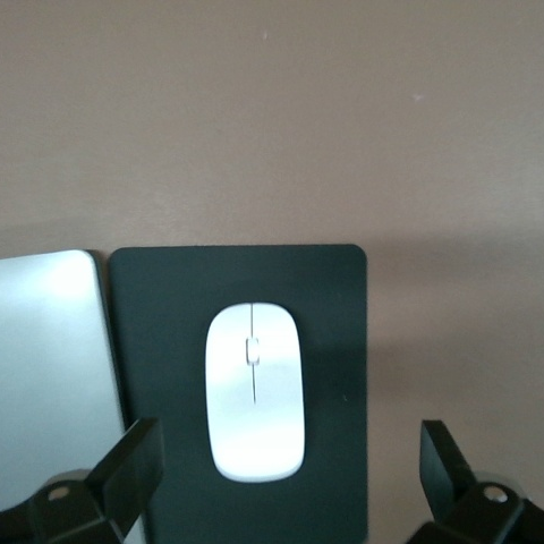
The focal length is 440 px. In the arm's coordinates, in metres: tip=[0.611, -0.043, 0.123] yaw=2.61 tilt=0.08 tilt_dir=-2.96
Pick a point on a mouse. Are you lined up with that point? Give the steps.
Mouse: pixel (254, 390)
Going straight down, the gripper lands at: (291, 369)
Gap right in the image ≈ -0.024 m
Gap up in the image ≈ -0.013 m
Image right, in the arm's axes = (cos(yaw), sin(yaw)) = (cos(2.61), sin(2.61)) = (-0.862, 0.507)
Image up, in the arm's axes = (-sin(yaw), cos(yaw)) = (-0.507, -0.862)
Move = gap right * image right + gap up * image up = -0.024 * (-0.862, 0.507) + (-0.013) * (-0.507, -0.862) = (0.027, -0.001) m
New position = tip + move = (0.611, -0.043) + (0.027, -0.001) = (0.638, -0.044) m
Distance to move = sqrt(0.027^2 + (-0.001)^2) = 0.027 m
Lined up (within 0.02 m)? 0.027 >= 0.02, so no
